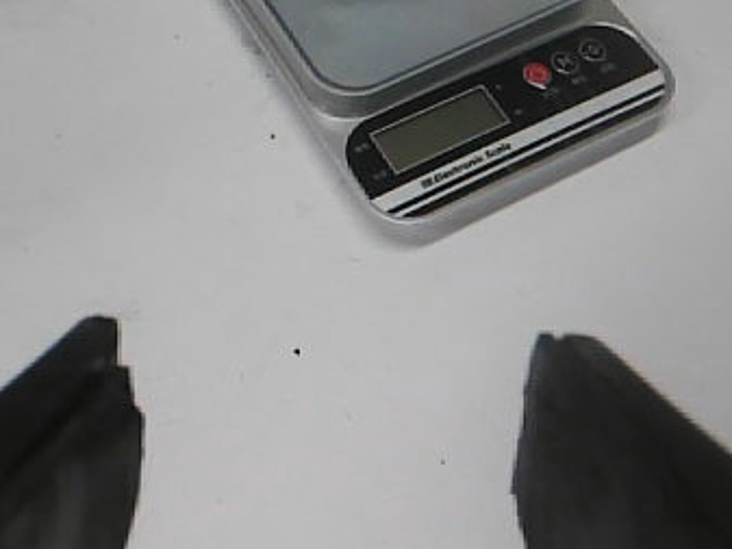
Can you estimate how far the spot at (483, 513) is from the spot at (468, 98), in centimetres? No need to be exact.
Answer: 16
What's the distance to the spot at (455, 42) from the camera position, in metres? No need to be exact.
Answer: 0.43
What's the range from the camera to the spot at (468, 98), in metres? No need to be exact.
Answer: 0.43
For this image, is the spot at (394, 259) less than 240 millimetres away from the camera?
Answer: no
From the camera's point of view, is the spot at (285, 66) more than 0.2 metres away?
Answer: yes
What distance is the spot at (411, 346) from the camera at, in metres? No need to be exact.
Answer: 0.40
